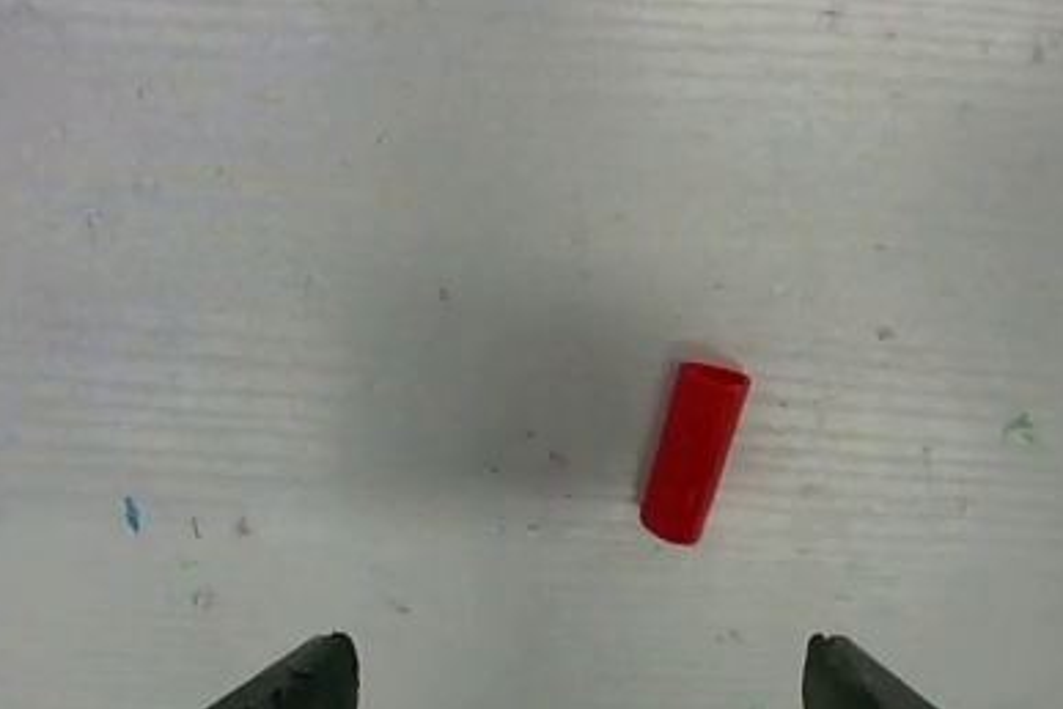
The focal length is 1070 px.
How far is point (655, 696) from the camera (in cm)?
20.9
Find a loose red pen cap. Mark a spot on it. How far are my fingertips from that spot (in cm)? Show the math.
Where the fingertips would meet: pixel (595, 658), depth ≈ 14.8 cm
Loose red pen cap: pixel (693, 452), depth ≈ 18.3 cm
Ahead = object depth - fingertip depth = 18.3 - 14.8 = 3.5 cm
Right of the fingertips ≈ 1.5 cm
Down from the fingertips ≈ -2.9 cm
Straight-line distance = sqrt(ahead^2 + right^2 + down^2) = sqrt(3.5^2 + 1.5^2 + (-2.9)^2) = 4.8 cm
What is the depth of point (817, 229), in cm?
17.9
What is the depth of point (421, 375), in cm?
18.1
